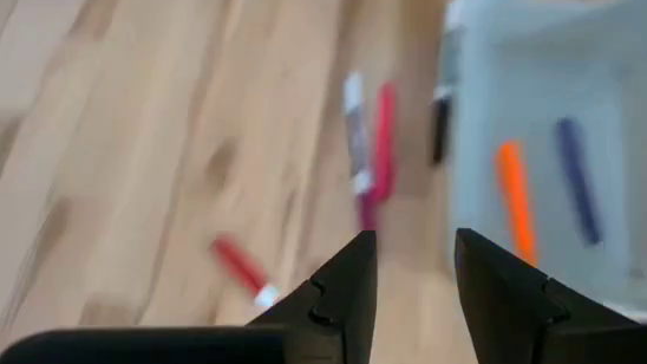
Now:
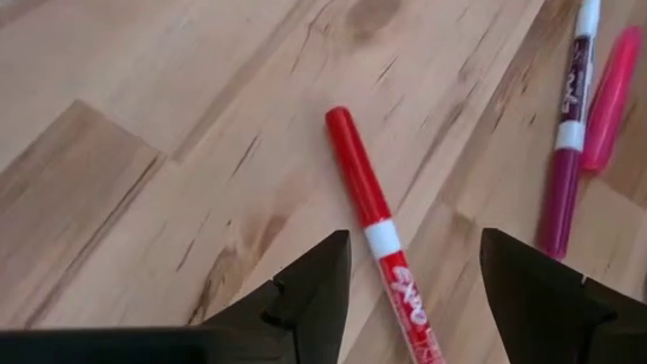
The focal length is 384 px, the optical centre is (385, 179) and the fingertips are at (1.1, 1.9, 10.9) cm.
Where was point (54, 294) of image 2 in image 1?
out of view
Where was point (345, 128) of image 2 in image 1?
[228, 244]
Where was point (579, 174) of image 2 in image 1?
[373, 204]
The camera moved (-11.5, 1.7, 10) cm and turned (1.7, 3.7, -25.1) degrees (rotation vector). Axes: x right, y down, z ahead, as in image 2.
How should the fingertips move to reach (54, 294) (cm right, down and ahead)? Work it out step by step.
In image 1: out of view, so can't triangulate
Depth ≈ 12.0 cm
Right of the camera ≈ -10.5 cm
Down from the camera ≈ 3.6 cm
From the fingertips = (right, down, depth) − fingertips = (-10.5, 3.6, 12.0) − (1.1, 1.9, 10.9) = (-11.6, 1.7, 1.1) cm
Would the fingertips close on that exact spot? no
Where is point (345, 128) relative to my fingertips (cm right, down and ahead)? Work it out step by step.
In image 1: (228, 244)
Lens distortion: small
Without the rotation = (228, 244) rotated by (-1.7, -3.7, 25.1) degrees = (183, 177)
Shift in x = 183 − 345 = -162 px
Pixels from centre = 183 − 385 = -202 px
Depth = (focal length × move right − pixels from centre × move ahead) ÷ shift = (384 × (-11.5) − (-202) × 10) ÷ (-162) = (-4416 − (-2020)) ÷ (-162) = -2396 ÷ (-162) = 14.8 cm
Right of the camera = (x − centre x) × depth ÷ focal length = (345 − 385) × 14.8 ÷ 384 = -1.5 cm
Down from the camera = (y − centre y) × depth ÷ focal length = (128 − 179) × 14.8 ÷ 384 = -2.0 cm
From the fingertips = (right, down, depth) − fingertips = (-1.5, -2.0, 14.8) − (1.1, 1.9, 10.9) = (-2.6, -3.9, 3.9) cm
Would the fingertips close on that exact spot? no
